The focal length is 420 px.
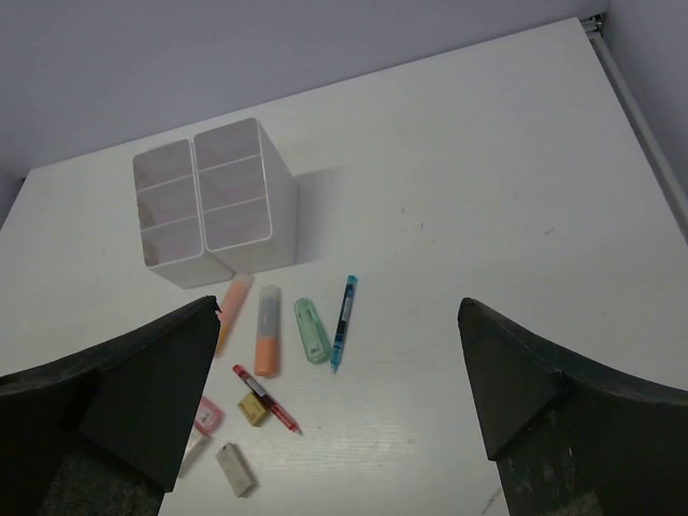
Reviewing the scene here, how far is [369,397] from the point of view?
45.2cm

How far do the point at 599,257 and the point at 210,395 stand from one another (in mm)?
473

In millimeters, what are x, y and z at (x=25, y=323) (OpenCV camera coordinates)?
(-532, 110, 676)

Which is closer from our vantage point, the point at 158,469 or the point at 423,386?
the point at 158,469

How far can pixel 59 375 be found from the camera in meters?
0.079

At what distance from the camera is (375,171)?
0.602 metres

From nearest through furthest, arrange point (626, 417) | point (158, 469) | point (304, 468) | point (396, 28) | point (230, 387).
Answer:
point (626, 417), point (158, 469), point (304, 468), point (230, 387), point (396, 28)

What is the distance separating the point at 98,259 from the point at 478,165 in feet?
2.029

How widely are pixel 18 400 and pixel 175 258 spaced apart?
1.919 feet

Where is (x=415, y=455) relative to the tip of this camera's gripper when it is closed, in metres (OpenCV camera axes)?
(0.067, 0.177, 0.262)

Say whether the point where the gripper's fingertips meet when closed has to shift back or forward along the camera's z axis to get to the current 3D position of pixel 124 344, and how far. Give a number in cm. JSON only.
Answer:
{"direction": "back", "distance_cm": 5.0}

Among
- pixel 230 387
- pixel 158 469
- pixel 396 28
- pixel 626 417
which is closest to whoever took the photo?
pixel 626 417

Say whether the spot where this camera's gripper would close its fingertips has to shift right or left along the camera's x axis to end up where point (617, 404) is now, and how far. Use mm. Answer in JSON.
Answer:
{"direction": "right", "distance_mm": 44}

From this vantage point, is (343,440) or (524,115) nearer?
(343,440)

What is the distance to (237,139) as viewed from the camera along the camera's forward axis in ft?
1.827

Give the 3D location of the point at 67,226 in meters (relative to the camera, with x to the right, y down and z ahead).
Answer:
(-0.525, -0.053, 0.766)

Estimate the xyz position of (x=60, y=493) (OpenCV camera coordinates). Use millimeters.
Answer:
(-51, 42, 73)

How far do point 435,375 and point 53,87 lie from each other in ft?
2.604

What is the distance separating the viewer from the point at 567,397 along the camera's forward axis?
7.5cm

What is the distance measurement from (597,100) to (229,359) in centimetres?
57.9

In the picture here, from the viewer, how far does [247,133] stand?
54.9 centimetres

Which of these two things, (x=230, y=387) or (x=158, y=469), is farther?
(x=230, y=387)

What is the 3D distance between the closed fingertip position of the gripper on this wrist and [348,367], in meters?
0.343

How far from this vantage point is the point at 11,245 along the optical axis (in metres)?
0.791

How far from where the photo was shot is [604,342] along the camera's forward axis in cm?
40.8

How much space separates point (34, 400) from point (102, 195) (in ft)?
2.750

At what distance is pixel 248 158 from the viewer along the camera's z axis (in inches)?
20.65
